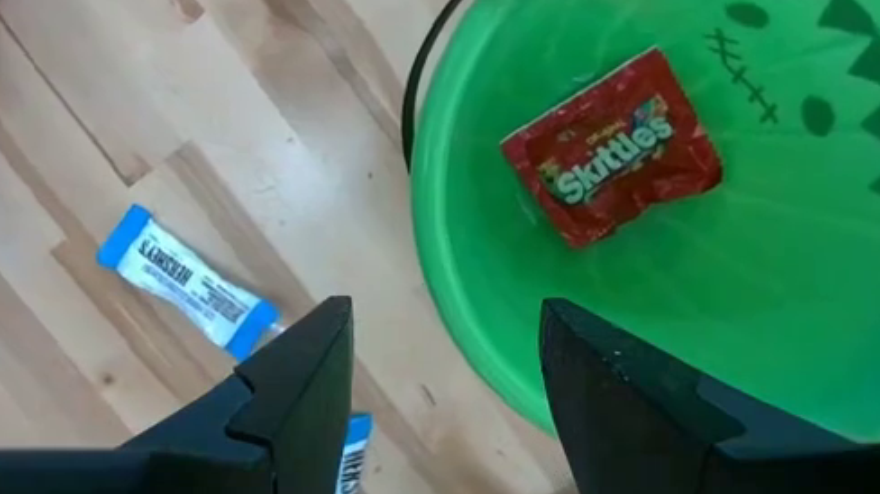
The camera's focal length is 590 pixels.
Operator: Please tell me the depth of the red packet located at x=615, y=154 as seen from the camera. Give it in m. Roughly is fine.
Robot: Roughly 0.27 m
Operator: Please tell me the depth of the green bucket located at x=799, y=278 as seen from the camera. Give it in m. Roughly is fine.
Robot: Roughly 0.21 m
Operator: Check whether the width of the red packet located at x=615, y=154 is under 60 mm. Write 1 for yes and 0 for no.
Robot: 0
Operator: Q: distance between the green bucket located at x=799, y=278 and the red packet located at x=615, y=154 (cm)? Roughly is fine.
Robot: Roughly 9 cm
